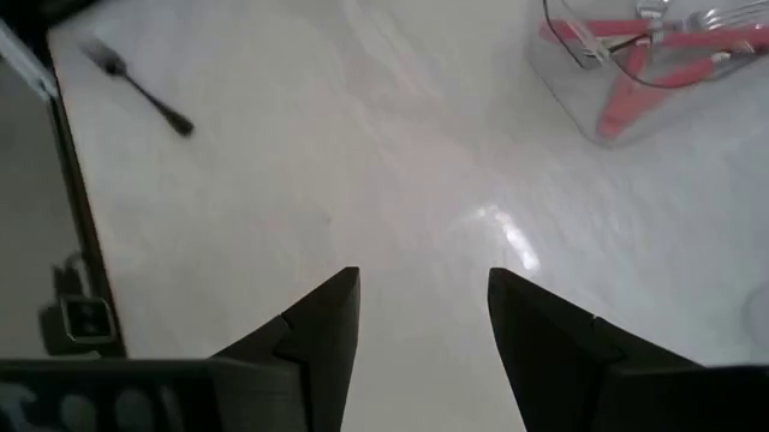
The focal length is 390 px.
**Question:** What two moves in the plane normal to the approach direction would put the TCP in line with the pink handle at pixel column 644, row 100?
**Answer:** Right by 224 mm / up by 33 mm

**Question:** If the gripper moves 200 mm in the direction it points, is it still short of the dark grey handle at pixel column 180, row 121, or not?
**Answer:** Yes

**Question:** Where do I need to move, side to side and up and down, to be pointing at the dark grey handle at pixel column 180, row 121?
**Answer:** Left by 248 mm / up by 5 mm

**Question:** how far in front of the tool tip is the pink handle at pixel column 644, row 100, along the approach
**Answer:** 277 mm

